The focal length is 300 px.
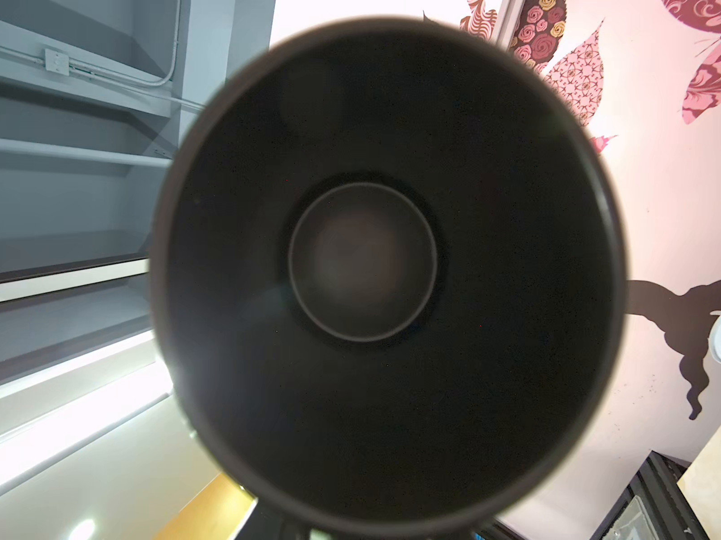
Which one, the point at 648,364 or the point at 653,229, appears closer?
the point at 653,229

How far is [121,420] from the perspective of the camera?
0.60 meters

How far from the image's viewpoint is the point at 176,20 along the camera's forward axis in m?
1.75

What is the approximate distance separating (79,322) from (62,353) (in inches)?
11.23

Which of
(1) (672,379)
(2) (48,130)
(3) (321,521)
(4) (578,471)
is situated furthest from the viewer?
(2) (48,130)

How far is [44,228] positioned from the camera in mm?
1889

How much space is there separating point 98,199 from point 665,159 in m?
2.85

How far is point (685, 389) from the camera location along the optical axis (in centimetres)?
48.4

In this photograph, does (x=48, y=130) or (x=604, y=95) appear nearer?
(x=604, y=95)

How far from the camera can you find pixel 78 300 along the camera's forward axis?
2.17 m

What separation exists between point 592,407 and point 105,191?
2.83 meters

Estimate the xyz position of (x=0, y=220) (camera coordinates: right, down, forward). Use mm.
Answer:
(-2110, -270, 1705)

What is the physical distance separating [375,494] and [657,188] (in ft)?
1.98

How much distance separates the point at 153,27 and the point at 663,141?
2589 millimetres

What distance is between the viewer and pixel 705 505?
403 mm

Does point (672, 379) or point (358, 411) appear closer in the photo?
point (358, 411)

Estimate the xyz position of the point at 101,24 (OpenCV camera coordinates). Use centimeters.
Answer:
(-160.9, -143.1, 177.5)

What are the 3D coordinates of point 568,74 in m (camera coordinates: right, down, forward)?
(0.322, -0.285, 0.464)

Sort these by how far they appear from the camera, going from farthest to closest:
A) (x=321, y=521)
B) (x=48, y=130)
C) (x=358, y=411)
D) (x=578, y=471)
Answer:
(x=48, y=130) → (x=578, y=471) → (x=358, y=411) → (x=321, y=521)

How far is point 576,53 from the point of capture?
455 millimetres

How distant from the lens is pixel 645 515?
0.48 meters

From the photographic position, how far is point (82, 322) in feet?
6.70

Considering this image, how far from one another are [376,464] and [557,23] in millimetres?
629
